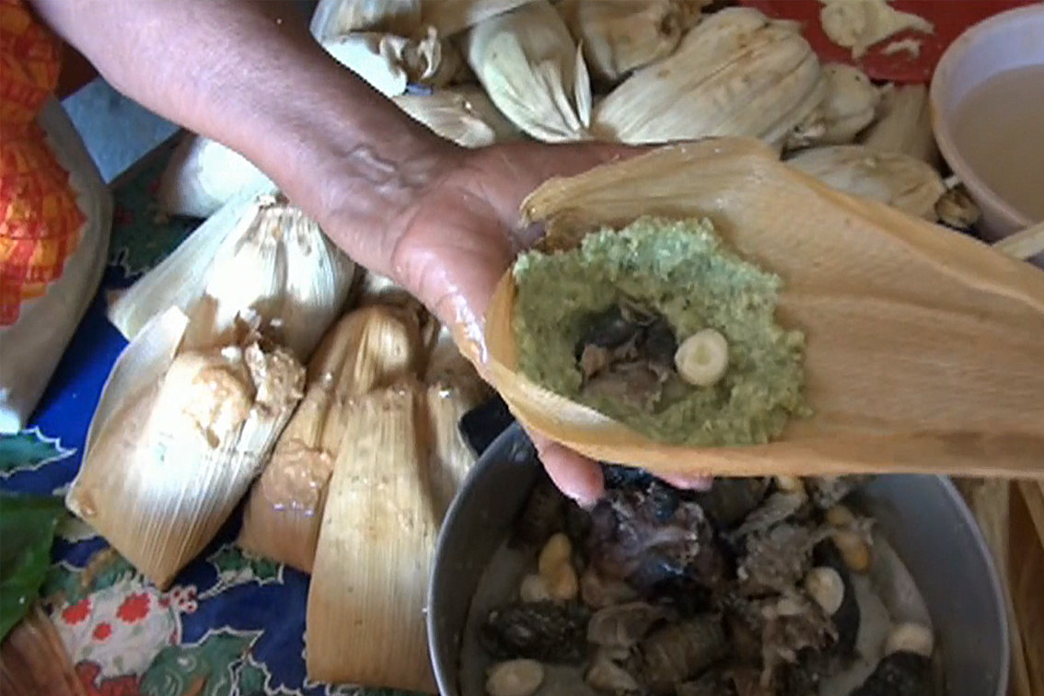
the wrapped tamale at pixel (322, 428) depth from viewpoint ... 83.0 centimetres
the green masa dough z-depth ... 73.1 centimetres
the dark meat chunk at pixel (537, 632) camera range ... 78.3 centimetres
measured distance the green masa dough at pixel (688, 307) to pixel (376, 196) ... 14.2 centimetres
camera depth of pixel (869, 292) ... 71.1 centimetres
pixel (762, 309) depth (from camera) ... 71.5 centimetres
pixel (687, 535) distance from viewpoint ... 79.4 centimetres
